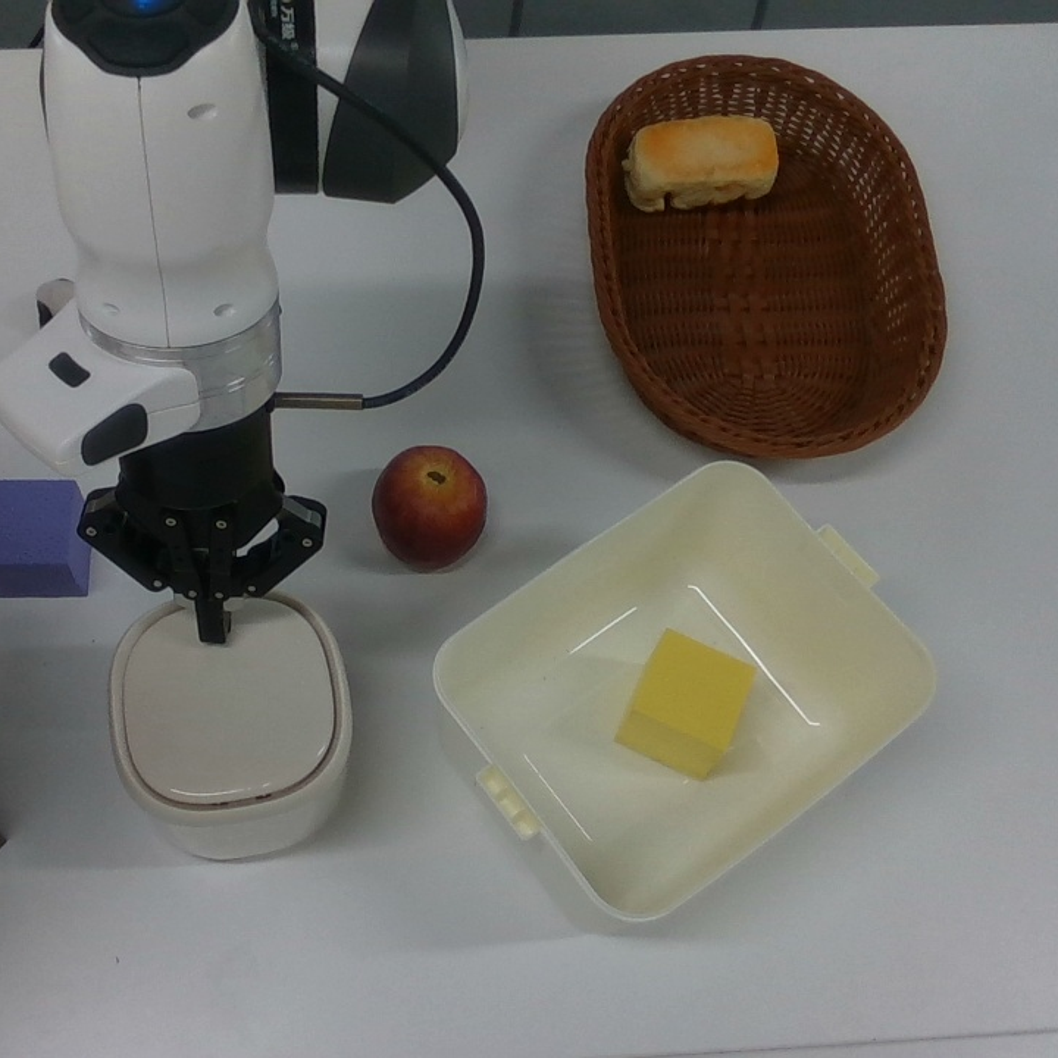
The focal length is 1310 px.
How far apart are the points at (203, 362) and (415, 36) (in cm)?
16.2
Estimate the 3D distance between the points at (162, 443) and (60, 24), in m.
0.184
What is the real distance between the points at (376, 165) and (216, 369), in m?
0.115
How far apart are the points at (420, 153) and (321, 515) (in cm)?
19.2
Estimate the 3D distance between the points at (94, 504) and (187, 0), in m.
0.277
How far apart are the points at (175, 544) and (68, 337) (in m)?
0.137
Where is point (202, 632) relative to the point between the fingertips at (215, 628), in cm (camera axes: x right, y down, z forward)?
-0.5, 0.1, -1.5
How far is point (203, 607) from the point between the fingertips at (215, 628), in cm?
3.3
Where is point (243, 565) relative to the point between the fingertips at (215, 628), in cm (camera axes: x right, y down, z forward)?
2.0, -3.6, -3.8
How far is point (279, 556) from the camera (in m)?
0.668
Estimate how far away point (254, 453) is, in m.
0.609
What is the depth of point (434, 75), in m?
0.551
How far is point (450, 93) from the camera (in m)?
0.560
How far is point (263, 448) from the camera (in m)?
0.616
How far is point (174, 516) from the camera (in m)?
0.646
